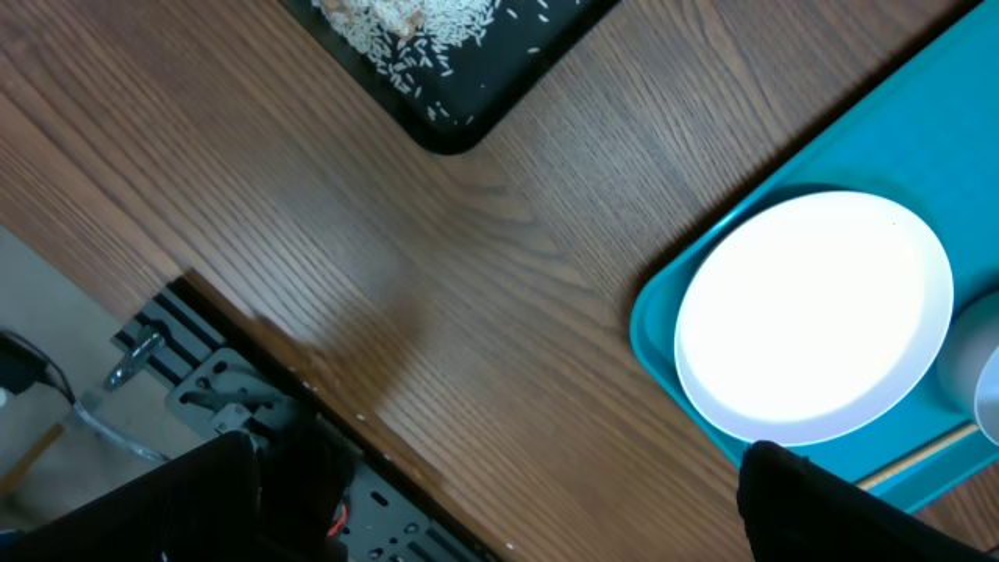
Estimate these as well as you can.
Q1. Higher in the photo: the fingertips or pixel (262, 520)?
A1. The fingertips.

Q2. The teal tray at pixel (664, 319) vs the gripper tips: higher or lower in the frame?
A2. Higher.

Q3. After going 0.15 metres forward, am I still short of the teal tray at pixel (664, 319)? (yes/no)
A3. Yes.

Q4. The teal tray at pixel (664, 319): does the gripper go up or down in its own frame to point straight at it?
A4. Down.

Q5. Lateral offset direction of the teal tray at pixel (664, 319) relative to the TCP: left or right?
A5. Right.

